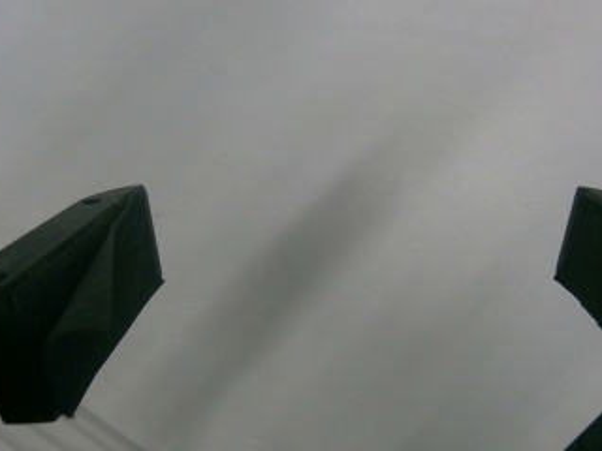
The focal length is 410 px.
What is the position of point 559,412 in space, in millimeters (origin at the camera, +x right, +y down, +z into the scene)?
(119, 86, 175)

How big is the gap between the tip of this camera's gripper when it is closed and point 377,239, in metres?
0.060

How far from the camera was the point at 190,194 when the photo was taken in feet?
0.526

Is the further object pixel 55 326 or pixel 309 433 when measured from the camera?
pixel 309 433

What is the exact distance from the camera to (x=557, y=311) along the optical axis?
0.169 meters

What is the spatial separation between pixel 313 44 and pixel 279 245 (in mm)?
78

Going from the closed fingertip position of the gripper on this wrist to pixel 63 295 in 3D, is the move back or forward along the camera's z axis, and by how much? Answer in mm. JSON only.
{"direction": "back", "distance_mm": 42}

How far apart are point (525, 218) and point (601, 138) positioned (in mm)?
46

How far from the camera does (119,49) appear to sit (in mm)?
153

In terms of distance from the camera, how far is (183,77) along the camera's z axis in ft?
0.506

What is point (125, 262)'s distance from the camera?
0.080m

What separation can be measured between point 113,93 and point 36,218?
0.055 meters

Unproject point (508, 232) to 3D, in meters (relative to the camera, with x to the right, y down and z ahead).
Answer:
(0.088, 0.003, 0.164)

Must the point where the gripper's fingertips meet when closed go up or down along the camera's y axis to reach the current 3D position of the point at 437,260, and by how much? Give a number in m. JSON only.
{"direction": "down", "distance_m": 0.019}

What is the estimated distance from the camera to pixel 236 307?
167mm

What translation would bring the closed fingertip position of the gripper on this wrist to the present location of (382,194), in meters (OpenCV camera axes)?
(0.018, -0.008, 0.055)

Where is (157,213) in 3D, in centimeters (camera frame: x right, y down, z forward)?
(-5.4, -0.5, 16.1)

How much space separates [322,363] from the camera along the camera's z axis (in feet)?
0.560

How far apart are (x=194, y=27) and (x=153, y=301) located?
105mm

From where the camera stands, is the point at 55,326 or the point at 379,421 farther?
the point at 379,421

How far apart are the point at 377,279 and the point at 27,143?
0.140 m

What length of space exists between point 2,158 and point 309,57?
117 millimetres

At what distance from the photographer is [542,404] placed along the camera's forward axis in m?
0.175

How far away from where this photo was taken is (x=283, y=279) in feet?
0.543
